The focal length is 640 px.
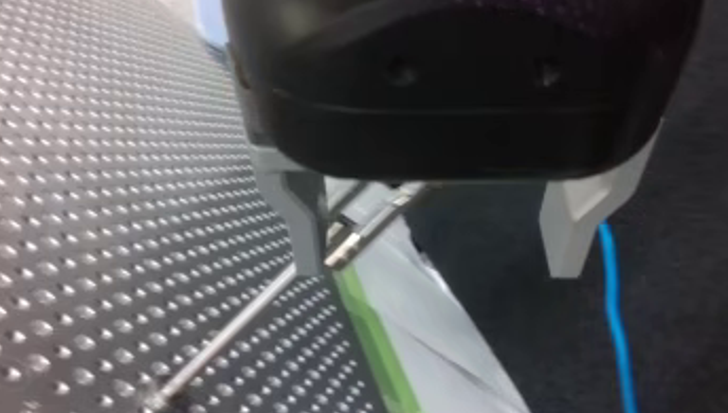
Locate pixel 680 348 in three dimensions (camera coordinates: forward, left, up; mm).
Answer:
(704, -354, -159)

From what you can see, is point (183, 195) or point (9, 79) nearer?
point (9, 79)

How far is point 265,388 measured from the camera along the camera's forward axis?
1.219ft

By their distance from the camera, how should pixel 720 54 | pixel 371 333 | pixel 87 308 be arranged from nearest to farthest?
pixel 87 308 → pixel 371 333 → pixel 720 54

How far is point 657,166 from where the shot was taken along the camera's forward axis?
0.841m

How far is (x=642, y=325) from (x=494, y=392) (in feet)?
0.684

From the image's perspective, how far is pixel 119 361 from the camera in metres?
0.302

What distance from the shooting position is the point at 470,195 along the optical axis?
0.997m

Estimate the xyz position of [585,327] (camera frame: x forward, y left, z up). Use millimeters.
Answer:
(798, -279, -152)

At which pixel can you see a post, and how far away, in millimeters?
(252, 308), 285 millimeters

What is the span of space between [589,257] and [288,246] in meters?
0.468

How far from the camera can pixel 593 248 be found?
2.770 feet

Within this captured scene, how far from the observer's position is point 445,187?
1027 mm

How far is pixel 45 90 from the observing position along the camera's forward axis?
1.448 ft

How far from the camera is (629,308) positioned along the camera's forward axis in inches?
30.45

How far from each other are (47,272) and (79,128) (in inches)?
5.97

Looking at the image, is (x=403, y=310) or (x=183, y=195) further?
(x=403, y=310)

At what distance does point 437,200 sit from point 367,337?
1.726 ft
